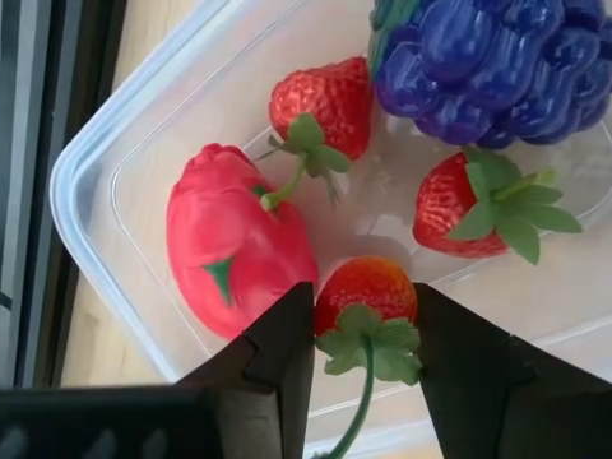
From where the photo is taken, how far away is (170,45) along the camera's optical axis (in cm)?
10.2

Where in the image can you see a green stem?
(282, 194)

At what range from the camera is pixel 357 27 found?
0.423 feet

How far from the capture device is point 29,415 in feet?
0.117

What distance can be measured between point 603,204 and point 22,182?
8.79 inches

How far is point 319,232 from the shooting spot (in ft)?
0.522

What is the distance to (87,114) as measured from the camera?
0.172 metres

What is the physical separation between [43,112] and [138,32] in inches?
1.93

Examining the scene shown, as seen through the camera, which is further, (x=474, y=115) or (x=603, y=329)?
(x=603, y=329)

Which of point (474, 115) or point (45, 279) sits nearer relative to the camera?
point (474, 115)

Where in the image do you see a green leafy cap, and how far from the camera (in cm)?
[372, 337], 9.1 cm

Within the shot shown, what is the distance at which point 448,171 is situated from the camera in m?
0.111

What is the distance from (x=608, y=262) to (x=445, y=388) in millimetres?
84

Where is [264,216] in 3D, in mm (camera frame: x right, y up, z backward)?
(-12, 4, -124)

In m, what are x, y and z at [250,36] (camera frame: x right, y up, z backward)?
(-0.018, 0.065, -0.140)

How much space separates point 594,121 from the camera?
97mm

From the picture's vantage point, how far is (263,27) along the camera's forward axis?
0.137m

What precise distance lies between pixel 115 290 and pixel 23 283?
103 millimetres

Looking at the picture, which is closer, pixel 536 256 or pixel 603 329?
pixel 536 256
